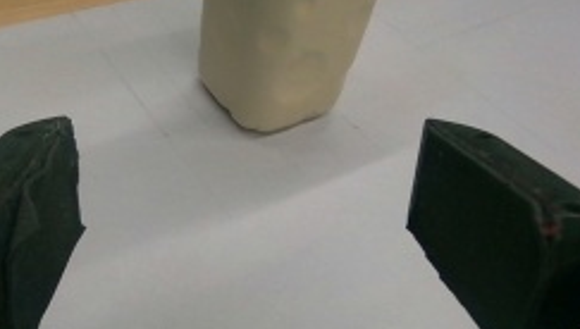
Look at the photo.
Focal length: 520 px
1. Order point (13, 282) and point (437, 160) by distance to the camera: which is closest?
That would be point (13, 282).
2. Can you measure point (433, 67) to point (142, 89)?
My estimate is 235 mm.
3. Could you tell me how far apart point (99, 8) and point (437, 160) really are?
They're about 371 mm apart.
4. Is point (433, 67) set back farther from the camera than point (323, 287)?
yes
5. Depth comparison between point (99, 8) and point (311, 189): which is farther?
That's point (99, 8).
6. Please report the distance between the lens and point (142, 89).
349 mm.
